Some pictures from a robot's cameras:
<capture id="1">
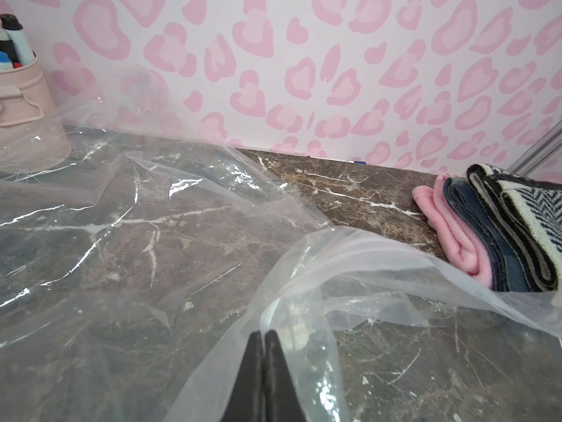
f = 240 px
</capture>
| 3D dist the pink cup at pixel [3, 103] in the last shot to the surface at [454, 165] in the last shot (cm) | 83.4 |
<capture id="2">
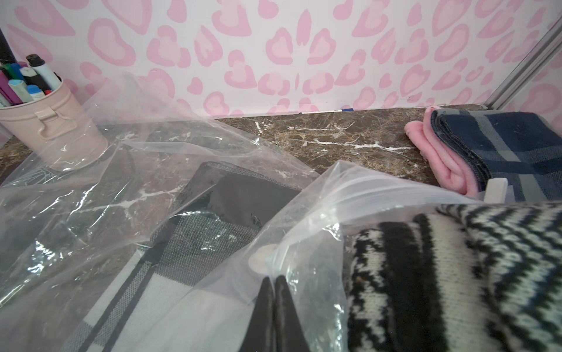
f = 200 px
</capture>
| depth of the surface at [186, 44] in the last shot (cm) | 36.7 |
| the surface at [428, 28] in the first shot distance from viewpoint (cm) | 40.5 |
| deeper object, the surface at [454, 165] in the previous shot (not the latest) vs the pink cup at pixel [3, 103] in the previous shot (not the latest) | surface at [454, 165] in the previous shot (not the latest) |
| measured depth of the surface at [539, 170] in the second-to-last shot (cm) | 64.3 |
